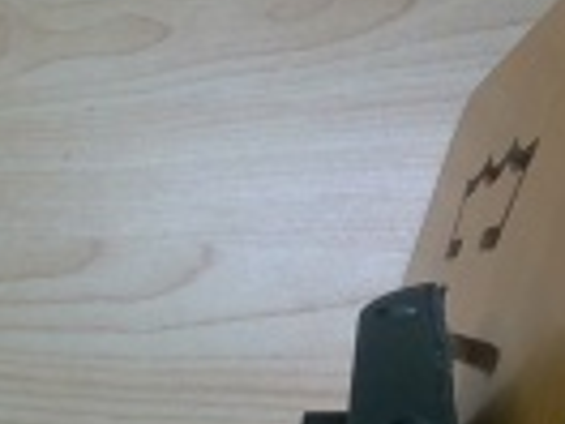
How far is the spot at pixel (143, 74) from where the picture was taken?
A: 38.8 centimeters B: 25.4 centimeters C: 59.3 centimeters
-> B
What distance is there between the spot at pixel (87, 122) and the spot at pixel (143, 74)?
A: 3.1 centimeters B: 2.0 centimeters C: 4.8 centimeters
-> B
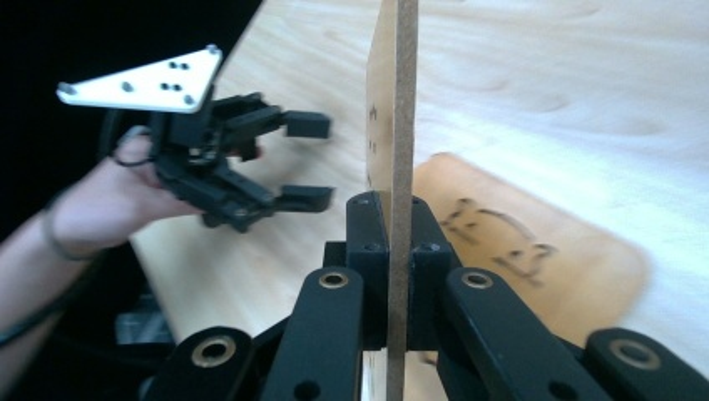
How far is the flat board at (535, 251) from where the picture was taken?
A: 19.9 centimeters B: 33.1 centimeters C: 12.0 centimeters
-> A
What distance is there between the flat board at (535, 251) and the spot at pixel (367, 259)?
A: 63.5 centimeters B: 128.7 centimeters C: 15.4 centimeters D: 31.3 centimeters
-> C
